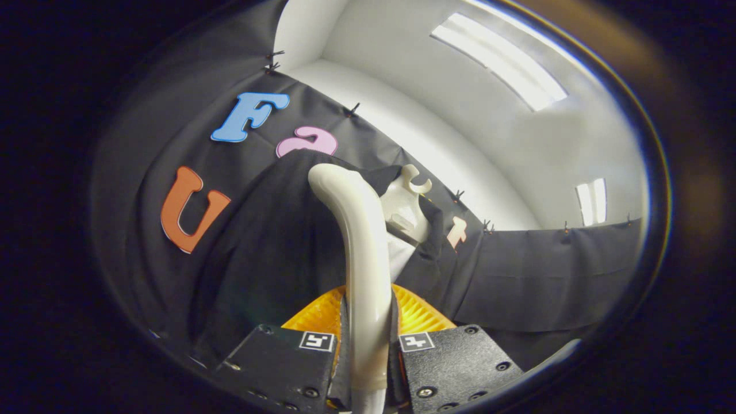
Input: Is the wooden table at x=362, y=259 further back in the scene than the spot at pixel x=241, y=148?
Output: I can't answer that: there isn't a wooden table in the photo.
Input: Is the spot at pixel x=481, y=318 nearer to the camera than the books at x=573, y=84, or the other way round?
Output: I don't see any books in this image.
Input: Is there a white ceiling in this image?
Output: yes
